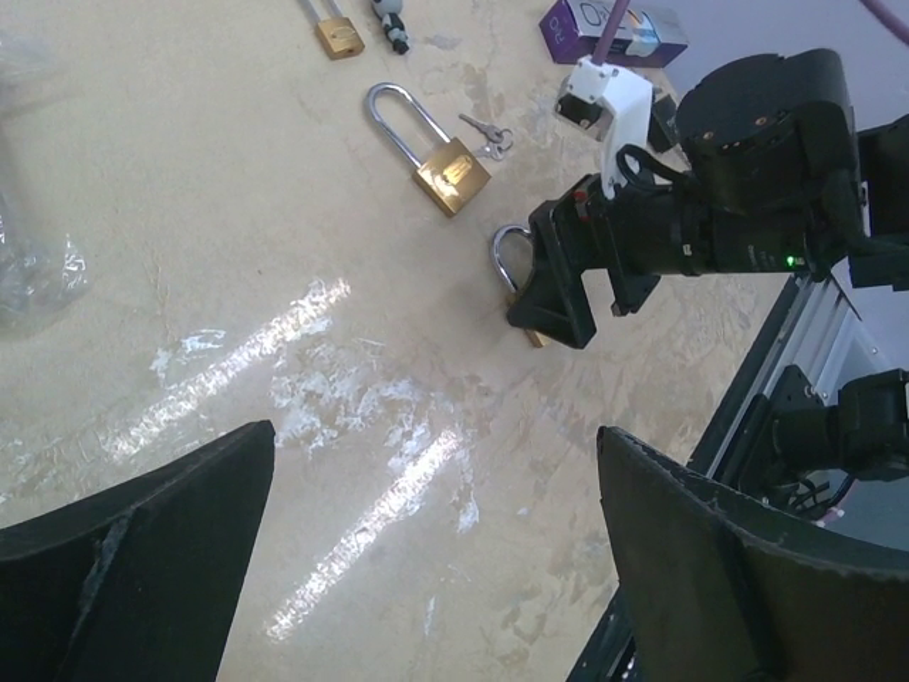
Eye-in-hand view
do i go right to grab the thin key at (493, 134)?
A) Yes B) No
A)
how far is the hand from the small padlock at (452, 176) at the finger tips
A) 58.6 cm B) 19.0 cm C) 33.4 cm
C)
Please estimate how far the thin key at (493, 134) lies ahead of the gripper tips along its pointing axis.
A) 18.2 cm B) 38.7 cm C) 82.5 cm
B)
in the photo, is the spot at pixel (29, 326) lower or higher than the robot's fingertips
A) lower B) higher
B)
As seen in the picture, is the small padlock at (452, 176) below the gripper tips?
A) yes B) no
B)
